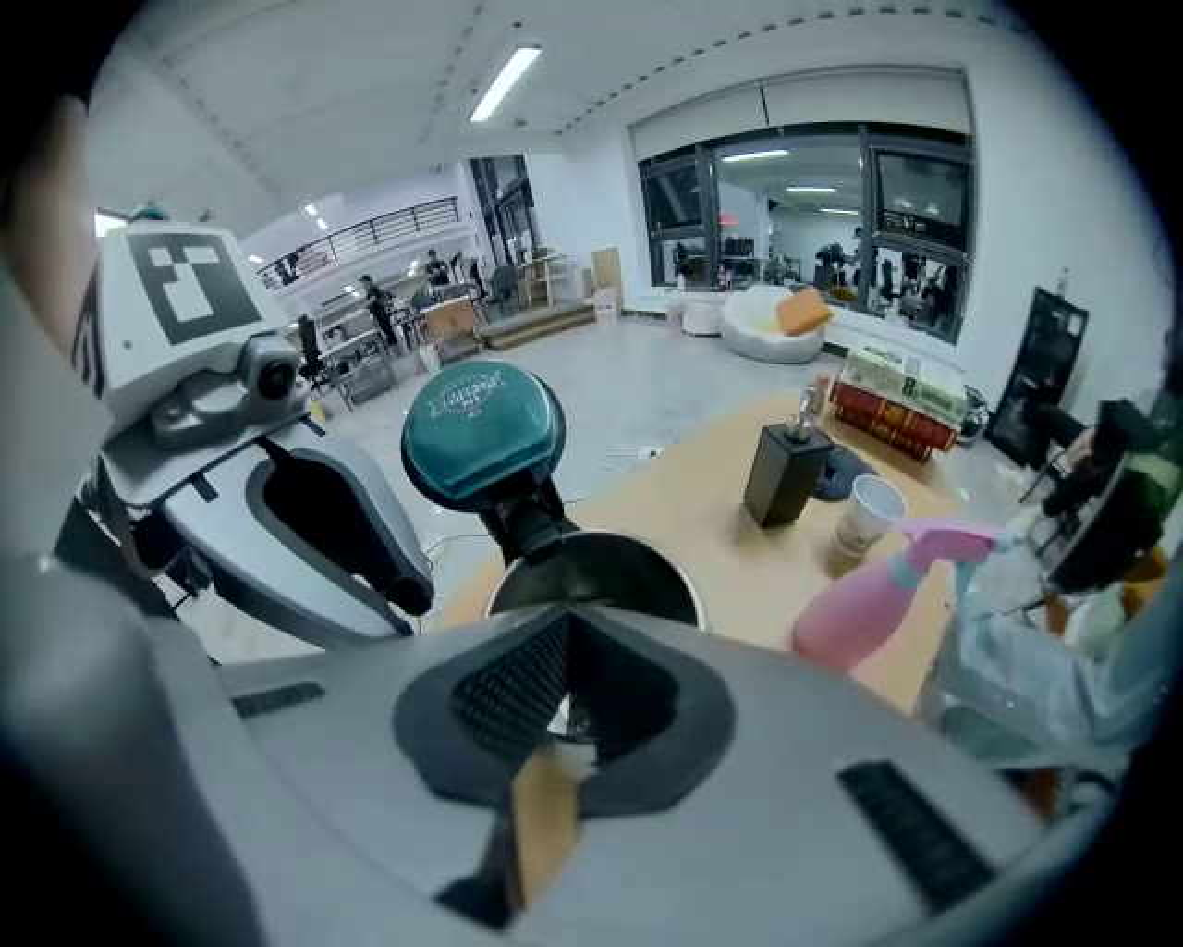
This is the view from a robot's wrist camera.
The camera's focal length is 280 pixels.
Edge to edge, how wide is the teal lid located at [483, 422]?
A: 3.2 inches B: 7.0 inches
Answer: A
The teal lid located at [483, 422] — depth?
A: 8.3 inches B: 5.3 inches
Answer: B
